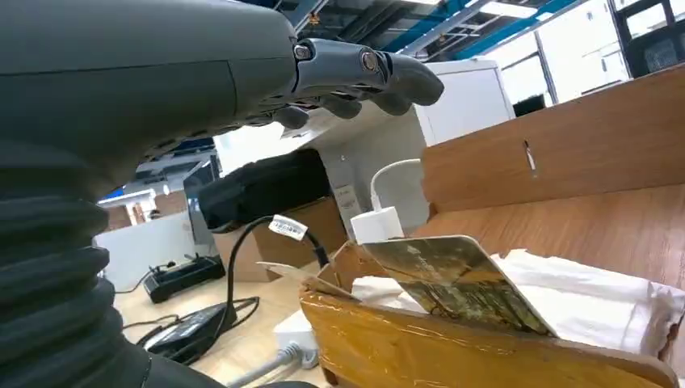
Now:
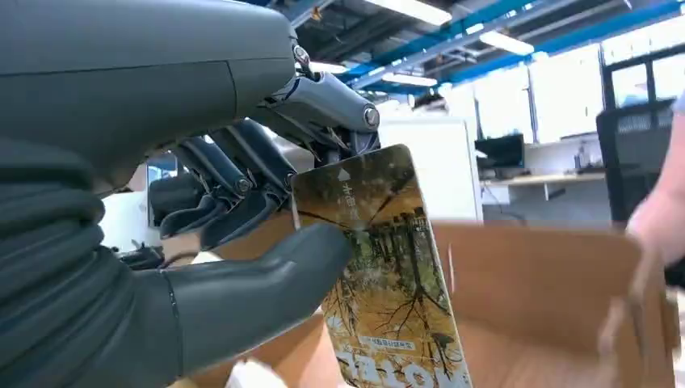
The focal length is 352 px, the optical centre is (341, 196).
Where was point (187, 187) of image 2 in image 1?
[234, 185]
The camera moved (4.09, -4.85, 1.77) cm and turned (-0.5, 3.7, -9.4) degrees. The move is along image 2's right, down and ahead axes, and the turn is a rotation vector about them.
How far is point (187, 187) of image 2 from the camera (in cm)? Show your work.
Same point in image 1: (234, 185)
Lens distortion: small
With the camera's turn undone = (234, 185) rotated by (0.5, -3.7, 9.4) degrees = (212, 162)
Disparity in x = 212 − 187 = 25 px
Pixels from centre = 212 − 341 = -129 px
Depth = (focal length × move right − pixels from centre × move ahead) ÷ disparity = (352 × 4.09 − (-129) × 1.77) ÷ 25 = (1439.68 − (-228.33)) ÷ 25 = 1668.01 ÷ 25 = 66.7 cm
